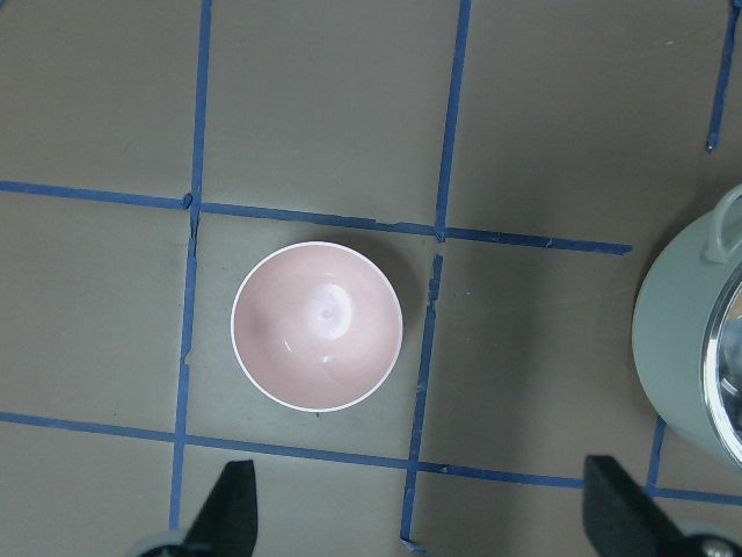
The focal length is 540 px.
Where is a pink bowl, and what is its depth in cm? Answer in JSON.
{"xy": [315, 324], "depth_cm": 52.1}
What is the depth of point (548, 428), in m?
0.533
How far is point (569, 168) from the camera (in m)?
0.504
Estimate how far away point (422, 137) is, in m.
0.506
